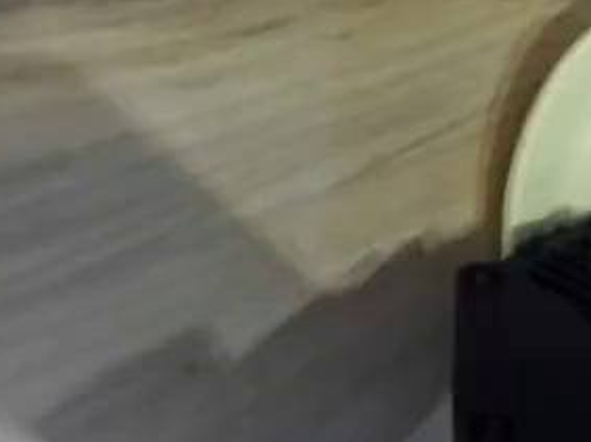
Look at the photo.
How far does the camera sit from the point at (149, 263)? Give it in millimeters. 128 millimeters.
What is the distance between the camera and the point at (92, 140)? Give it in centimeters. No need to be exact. 12 centimeters.
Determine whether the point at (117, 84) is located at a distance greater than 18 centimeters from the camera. No.
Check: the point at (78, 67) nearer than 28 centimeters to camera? Yes.
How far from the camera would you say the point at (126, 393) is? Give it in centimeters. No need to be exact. 13 centimeters.
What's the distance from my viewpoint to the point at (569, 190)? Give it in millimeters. 189 millimeters.
